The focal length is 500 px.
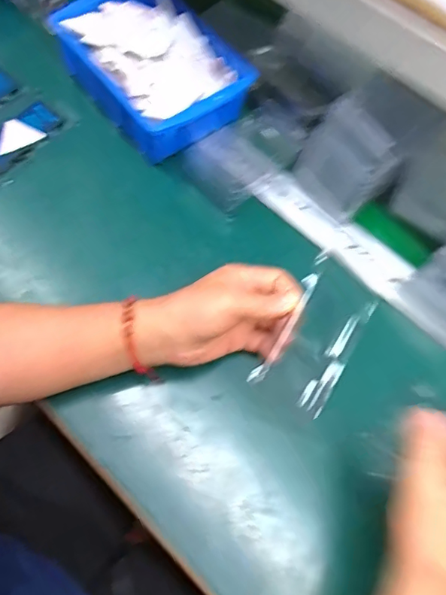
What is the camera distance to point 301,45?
1.767 feet

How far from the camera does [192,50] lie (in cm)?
51.7

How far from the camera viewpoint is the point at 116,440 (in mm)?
425

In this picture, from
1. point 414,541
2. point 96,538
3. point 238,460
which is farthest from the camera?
point 96,538

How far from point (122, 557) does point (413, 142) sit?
1.707 feet

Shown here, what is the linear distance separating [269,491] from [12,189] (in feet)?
1.270

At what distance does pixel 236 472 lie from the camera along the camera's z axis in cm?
43.3

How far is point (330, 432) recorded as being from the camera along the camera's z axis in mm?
451

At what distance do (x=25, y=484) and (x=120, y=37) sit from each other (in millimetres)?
481

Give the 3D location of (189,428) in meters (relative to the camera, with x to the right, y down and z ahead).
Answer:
(-0.031, 0.112, 0.435)

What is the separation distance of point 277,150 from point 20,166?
27.5 cm

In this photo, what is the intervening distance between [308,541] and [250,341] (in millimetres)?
163

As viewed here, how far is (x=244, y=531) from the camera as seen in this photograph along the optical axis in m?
0.413

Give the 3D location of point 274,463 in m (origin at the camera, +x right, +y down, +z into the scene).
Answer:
(0.042, 0.141, 0.441)

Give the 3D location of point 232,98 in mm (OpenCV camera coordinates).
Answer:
(9, -201, 503)

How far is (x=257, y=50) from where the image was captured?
1.846 feet

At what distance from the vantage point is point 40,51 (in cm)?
60.3

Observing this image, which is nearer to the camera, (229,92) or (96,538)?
(229,92)

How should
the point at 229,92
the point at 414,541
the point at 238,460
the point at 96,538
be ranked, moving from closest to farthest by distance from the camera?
1. the point at 414,541
2. the point at 238,460
3. the point at 229,92
4. the point at 96,538

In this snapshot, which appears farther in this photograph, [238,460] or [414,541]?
[238,460]

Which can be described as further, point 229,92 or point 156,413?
point 229,92

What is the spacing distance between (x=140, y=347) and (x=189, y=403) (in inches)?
3.20

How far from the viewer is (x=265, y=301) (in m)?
0.402
